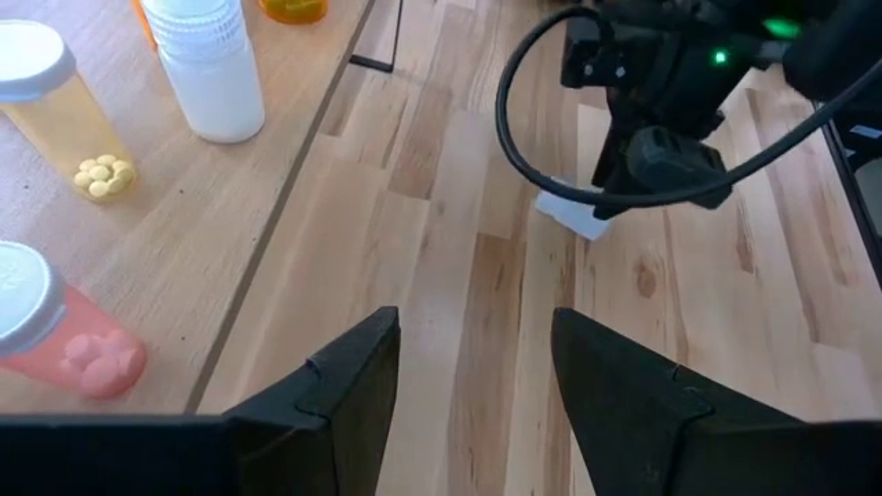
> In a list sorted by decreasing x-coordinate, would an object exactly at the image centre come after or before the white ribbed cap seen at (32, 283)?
before
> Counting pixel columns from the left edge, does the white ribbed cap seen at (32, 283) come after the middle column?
no
